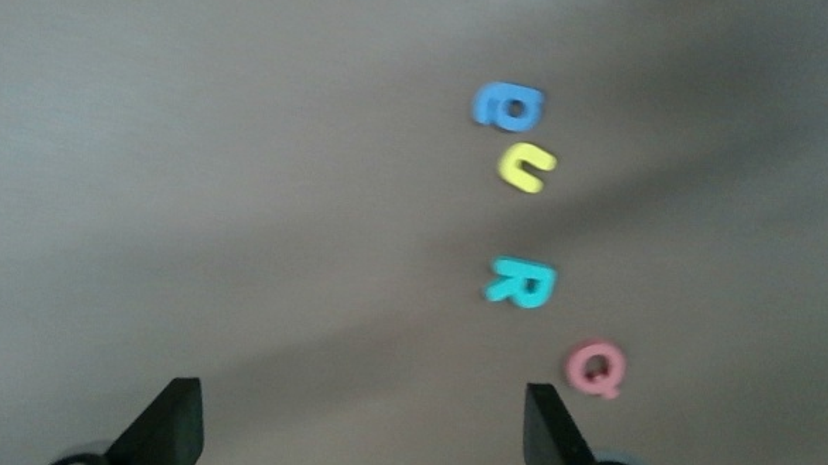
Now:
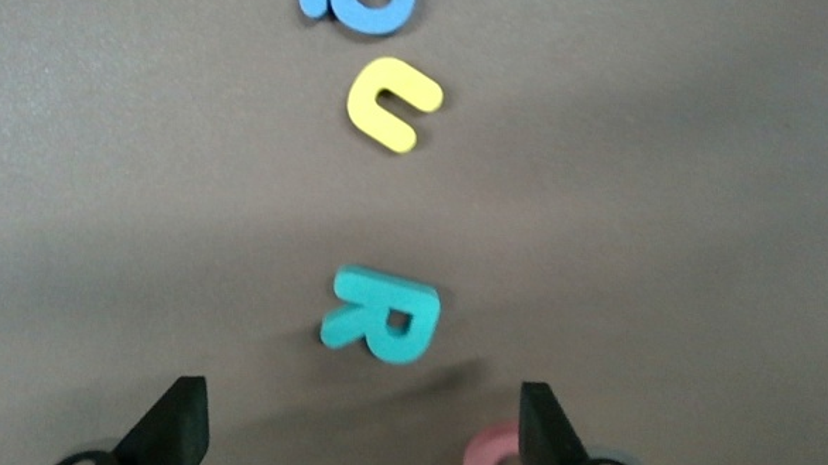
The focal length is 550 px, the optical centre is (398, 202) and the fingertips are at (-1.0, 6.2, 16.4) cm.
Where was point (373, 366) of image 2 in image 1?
[516, 309]
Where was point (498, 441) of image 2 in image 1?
[586, 349]
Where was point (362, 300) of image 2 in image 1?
[510, 274]
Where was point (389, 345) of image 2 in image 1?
[525, 298]
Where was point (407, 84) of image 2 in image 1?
[535, 156]
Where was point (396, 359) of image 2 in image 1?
[529, 305]
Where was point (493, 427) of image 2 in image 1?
[584, 342]
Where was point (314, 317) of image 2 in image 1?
[479, 284]
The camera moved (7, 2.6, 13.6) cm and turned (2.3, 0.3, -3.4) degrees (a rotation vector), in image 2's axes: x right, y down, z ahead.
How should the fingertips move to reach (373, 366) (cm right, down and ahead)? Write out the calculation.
Match in image 1: (516, 309)
Lens distortion: small
Corrected for the turn = (516, 309) rotated by (-2.3, -0.3, 3.4) degrees = (507, 339)
Disparity in x = 507 − 373 = 134 px
Pixels from centre = 507 − 398 = 109 px
Depth = (focal length × move right − pixels from centre × move ahead) / disparity = (550 × 7 − 109 × 13.6) / 134 = (3850 − 1482.4) / 134 = 2367.6 / 134 = 17.7 cm
Right of the camera = (x − centre x) × depth / focal length = (373 − 398) × 17.7 / 550 = -0.8 cm
Down from the camera = (y − centre y) × depth / focal length = (366 − 202) × 17.7 / 550 = 5.3 cm
Offset = (right, down, depth) − fingertips = (-0.8, 5.3, 17.7) − (-1.0, 6.2, 16.4) = (0.2, -0.9, 1.3) cm
If I closed now, would that point be between the fingertips? maybe
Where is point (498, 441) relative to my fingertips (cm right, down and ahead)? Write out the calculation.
Match in image 1: (586, 349)
Lens distortion: small
Corrected for the turn = (586, 349) rotated by (-2.3, -0.3, 3.4) degrees = (575, 384)
Disparity in x = 575 − 498 = 77 px
Pixels from centre = 575 − 398 = 177 px
Depth = (focal length × move right − pixels from centre × move ahead) / disparity = (550 × 7 − 177 × 13.6) / 77 = (3850 − 2407.2) / 77 = 1442.8 / 77 = 18.7 cm
Right of the camera = (x − centre x) × depth / focal length = (498 − 398) × 18.7 / 550 = 3.4 cm
Down from the camera = (y − centre y) × depth / focal length = (441 − 202) × 18.7 / 550 = 8.1 cm
Offset = (right, down, depth) − fingertips = (3.4, 8.1, 18.7) − (-1.0, 6.2, 16.4) = (4.4, 1.9, 2.3) cm
If I closed now, would that point be between the fingertips? no
